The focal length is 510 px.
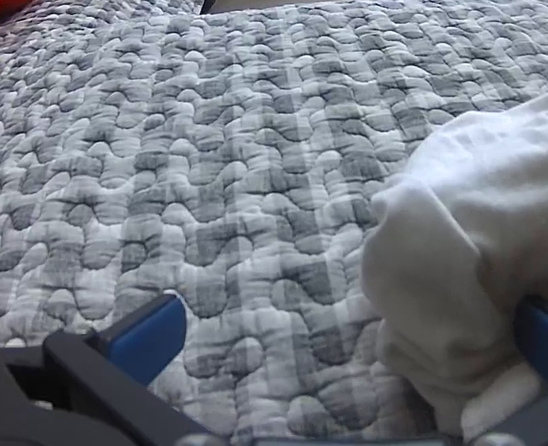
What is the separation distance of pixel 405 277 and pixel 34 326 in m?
0.14

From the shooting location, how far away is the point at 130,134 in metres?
0.27

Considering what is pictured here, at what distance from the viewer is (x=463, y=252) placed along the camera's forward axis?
12.5 cm

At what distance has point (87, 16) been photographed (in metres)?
0.48

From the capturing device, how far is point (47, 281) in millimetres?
200

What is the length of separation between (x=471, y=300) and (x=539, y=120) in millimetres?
65

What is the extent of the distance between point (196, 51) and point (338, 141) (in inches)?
5.60

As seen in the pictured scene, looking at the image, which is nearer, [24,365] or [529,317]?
[24,365]

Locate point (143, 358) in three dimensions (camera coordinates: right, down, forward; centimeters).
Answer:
(-3.2, 3.3, 11.8)

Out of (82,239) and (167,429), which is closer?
(167,429)

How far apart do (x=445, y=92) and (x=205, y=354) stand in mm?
196

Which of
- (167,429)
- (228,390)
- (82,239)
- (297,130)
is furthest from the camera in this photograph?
(297,130)

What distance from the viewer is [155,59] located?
32.5cm

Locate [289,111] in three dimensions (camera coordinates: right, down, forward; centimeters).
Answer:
(0.8, -6.0, 27.2)

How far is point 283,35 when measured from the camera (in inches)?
13.18

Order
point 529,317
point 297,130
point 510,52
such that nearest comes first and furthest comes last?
point 529,317 < point 297,130 < point 510,52

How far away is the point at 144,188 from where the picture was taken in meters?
0.24

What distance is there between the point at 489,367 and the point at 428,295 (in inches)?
1.11

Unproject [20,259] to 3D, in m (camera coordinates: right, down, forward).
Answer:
(-0.115, 0.018, 0.210)

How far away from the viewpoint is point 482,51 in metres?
0.30

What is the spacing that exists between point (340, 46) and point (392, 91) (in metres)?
0.06

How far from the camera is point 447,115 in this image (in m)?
0.26

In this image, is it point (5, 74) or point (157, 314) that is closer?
point (157, 314)
